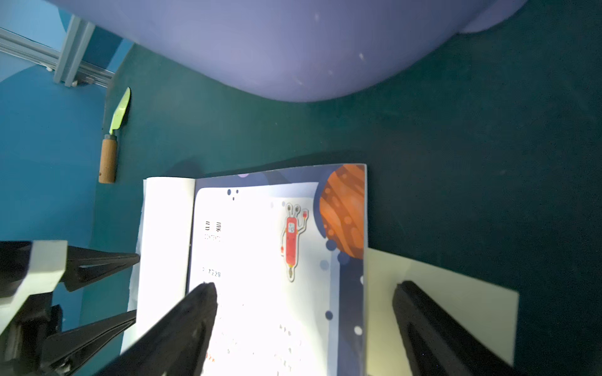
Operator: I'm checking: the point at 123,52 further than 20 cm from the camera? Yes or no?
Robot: yes
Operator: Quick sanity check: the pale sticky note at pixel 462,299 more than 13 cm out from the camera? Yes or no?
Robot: no
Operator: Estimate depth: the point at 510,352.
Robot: ~7.9 cm
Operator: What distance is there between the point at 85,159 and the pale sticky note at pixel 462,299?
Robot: ~75.6 cm
